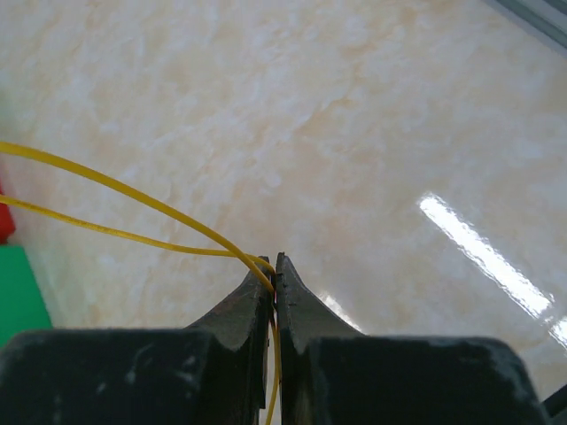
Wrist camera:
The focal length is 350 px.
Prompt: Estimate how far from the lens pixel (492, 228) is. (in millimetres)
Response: Roughly 244mm

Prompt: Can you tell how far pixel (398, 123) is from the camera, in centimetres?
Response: Roughly 26.9cm

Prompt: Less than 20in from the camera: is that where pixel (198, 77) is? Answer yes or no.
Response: Yes

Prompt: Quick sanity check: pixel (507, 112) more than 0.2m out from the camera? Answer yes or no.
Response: Yes

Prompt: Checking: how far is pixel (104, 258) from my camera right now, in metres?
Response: Roughly 0.339m

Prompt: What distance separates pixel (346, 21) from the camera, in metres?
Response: Roughly 0.289m

